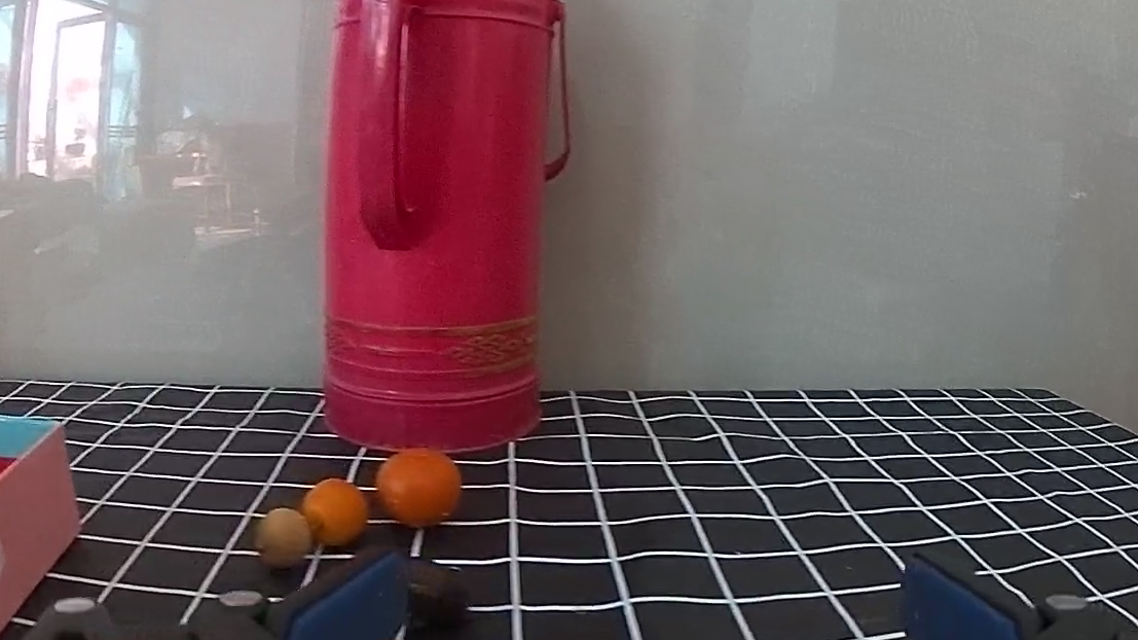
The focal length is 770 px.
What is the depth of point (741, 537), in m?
0.370
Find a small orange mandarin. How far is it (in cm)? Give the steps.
Location: (419, 486)
Opposite edges: (418, 449), (418, 528)
Span in pixels = 528 - 449 = 79 px
True span ≈ 3.7 cm
Distance from the camera = focal length * true span / span in pixels = 770 * 3.7 / 79 = 36.1 cm
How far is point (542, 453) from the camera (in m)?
0.459
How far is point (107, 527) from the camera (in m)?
0.305
